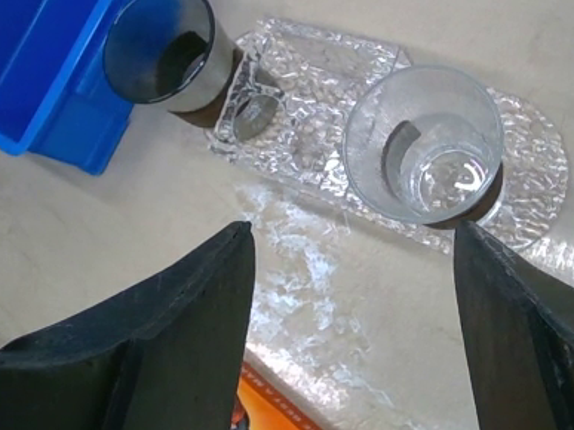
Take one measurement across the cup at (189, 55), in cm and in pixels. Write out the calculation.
Physical size ≈ 8.7 cm
Opposite edges: (112, 25), (232, 72)
Apparent size = √((232 - 112)² + (72 - 25)²) = 129 px
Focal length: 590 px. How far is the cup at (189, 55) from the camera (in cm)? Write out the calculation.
Depth = focal length × physical size / apparent size = 590 × 8.7 / 129 = 39.8 cm
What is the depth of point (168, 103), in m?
0.358
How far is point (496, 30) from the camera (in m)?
0.416
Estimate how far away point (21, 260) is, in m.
0.500
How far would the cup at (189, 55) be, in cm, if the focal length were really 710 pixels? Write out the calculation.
Depth = focal length × physical size / apparent size = 710 × 8.7 / 129 = 47.9 cm
